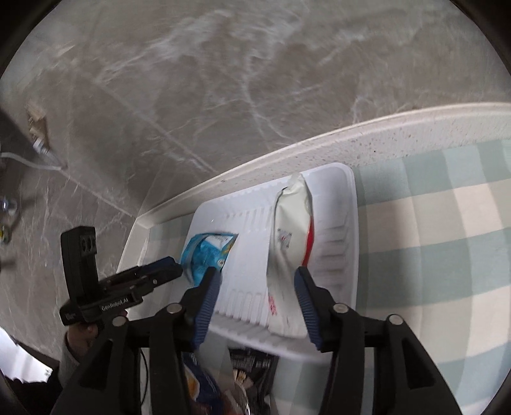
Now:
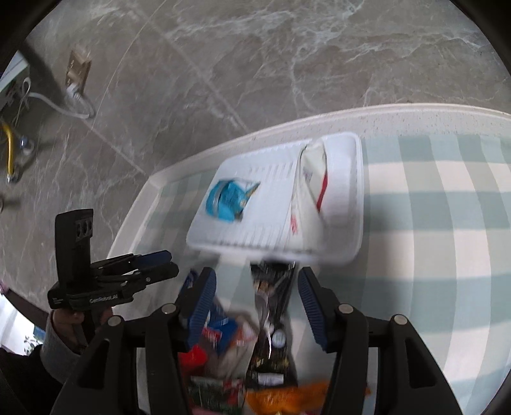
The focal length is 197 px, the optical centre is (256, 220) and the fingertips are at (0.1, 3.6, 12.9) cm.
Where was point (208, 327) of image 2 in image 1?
[198, 400]
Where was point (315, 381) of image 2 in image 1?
out of view
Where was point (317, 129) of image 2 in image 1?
[296, 163]
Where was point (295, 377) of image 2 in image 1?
out of view
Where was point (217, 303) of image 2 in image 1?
[207, 373]
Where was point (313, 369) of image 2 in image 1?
out of view
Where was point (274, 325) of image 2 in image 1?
[257, 411]
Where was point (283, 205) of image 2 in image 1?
[263, 267]
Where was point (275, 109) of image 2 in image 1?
[239, 144]
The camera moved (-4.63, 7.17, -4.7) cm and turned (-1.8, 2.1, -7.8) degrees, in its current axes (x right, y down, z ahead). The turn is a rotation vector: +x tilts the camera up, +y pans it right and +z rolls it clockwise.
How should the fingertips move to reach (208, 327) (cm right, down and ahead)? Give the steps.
Same point in image 1: (198, 400)
Lens distortion: too large to triangulate
Estimated depth ≈ 19.8 cm
Right of the camera ≈ -5.5 cm
Down from the camera ≈ 12.3 cm
From the fingertips = (right, down, depth) − fingertips = (-5.5, 12.3, 19.8) − (0.1, 3.6, 12.9) = (-5.6, 8.7, 6.9) cm
Between the fingers? no
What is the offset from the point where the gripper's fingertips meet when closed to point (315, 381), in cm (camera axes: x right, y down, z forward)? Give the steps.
Same point in image 1: out of view, so can't triangulate
Estimated depth ≈ 13.8 cm
Right of the camera ≈ 5.8 cm
Down from the camera ≈ 15.8 cm
From the fingertips = (right, down, depth) − fingertips = (5.8, 15.8, 13.8) − (0.1, 3.6, 12.9) = (5.7, 12.2, 0.9) cm
Between the fingers? no
